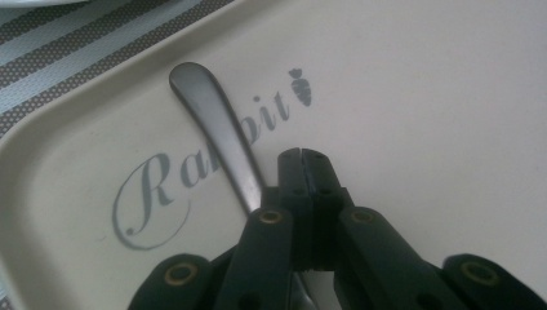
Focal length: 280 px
**How much larger is the depth of point column 378, row 149 than that of point column 324, row 220?**
4.4cm.

**How much larger is the depth of point column 538, row 124 than that of point column 216, row 194?**
2.3cm.

**whats closer to the camera the tray at column 58, row 175 or point column 72, row 32**
The tray at column 58, row 175.

**How far from the tray at column 58, row 175 is the utensil handle at column 216, row 127?**
6.3cm.

**Answer this for the image: point column 97, row 271 closer to the camera than point column 81, row 30? Answer yes or no.**
Yes.

**What distance is the utensil handle at column 216, row 127 from the camera at?**
11.4cm.

